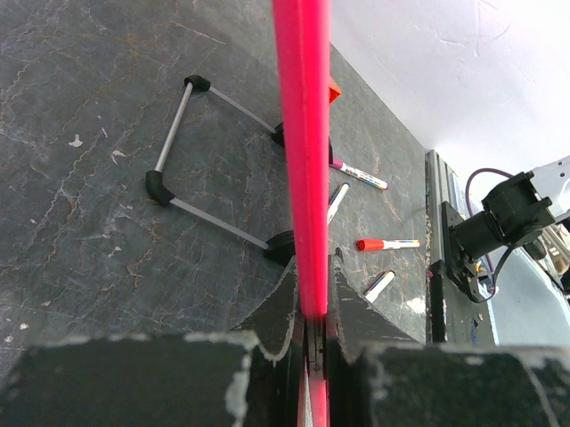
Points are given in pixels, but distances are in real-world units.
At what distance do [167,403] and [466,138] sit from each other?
0.894 meters

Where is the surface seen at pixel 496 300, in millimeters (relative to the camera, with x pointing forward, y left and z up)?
(601, -348, -143)

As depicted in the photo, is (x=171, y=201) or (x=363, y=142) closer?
(x=171, y=201)

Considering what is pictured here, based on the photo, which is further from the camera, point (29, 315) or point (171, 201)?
point (171, 201)

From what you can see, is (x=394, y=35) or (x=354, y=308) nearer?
(x=354, y=308)

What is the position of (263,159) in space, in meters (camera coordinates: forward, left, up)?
(0.373, 0.020, 0.051)

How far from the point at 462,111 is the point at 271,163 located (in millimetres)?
579

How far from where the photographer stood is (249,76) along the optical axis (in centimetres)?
44.4

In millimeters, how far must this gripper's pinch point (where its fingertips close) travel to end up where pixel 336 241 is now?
239

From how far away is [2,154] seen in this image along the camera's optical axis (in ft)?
0.715

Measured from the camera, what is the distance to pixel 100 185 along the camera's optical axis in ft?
0.805

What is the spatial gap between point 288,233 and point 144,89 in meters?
0.163

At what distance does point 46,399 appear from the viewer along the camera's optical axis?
34mm

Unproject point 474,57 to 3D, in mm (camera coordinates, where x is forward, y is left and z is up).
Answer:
(711, -366, 303)

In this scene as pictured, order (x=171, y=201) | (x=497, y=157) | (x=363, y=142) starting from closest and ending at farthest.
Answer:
1. (x=171, y=201)
2. (x=363, y=142)
3. (x=497, y=157)

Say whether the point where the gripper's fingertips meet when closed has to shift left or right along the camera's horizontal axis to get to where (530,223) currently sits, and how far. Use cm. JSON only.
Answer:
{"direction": "right", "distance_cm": 32.8}

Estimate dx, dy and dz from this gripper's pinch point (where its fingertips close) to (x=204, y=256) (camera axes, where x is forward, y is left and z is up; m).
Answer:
(0.120, 0.067, -0.010)

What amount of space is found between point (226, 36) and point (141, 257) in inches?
12.56

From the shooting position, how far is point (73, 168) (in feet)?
0.789

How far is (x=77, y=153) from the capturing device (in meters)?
0.247

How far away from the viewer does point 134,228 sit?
0.245m

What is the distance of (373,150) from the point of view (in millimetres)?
584

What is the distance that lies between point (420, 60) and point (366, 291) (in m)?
0.563

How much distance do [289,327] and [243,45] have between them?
0.453 metres

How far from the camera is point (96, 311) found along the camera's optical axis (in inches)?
8.10

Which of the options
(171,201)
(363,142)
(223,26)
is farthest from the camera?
(363,142)

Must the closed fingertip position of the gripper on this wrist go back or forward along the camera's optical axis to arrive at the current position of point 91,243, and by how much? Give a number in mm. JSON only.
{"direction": "forward", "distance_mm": 74}
